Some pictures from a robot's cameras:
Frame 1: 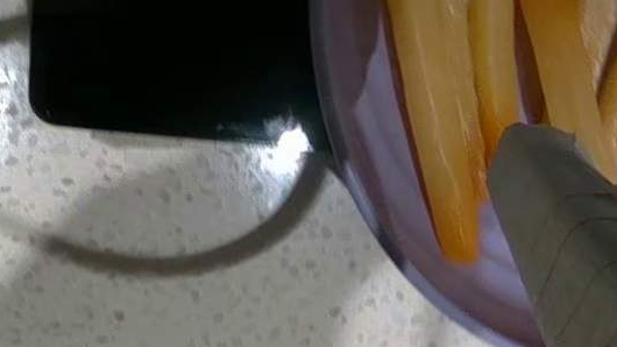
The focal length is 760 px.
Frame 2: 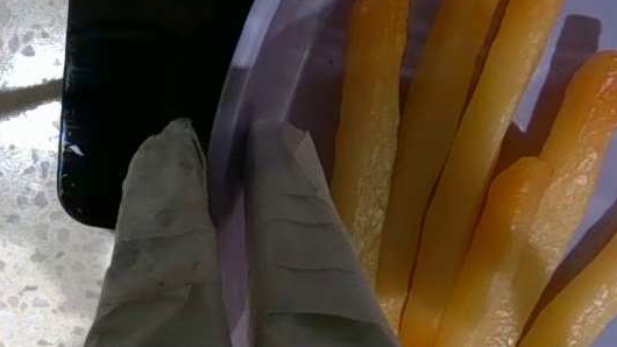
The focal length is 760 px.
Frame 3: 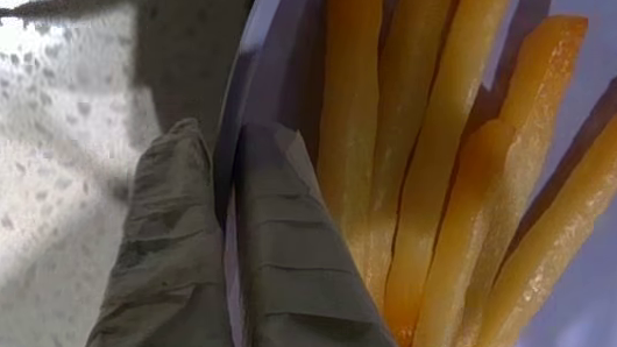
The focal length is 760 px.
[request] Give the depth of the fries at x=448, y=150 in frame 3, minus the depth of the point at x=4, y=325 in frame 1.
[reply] -3.4 centimeters
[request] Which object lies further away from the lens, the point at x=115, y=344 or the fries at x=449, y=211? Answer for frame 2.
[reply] the fries at x=449, y=211
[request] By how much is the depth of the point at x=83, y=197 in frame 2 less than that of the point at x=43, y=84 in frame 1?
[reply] 2.7 centimeters
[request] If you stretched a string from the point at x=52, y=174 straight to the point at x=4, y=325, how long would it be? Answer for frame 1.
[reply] 4.7 centimeters
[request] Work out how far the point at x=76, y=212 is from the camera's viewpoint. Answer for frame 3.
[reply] 18.0 centimeters
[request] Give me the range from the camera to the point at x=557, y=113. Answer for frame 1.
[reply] 19.0 centimeters
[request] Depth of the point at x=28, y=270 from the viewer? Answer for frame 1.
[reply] 19.4 centimeters
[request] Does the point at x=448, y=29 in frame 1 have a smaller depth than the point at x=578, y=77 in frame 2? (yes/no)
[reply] no
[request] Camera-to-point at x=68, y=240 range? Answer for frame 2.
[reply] 15.4 centimeters
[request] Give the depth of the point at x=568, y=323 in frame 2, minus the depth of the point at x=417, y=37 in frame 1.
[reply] -2.5 centimeters
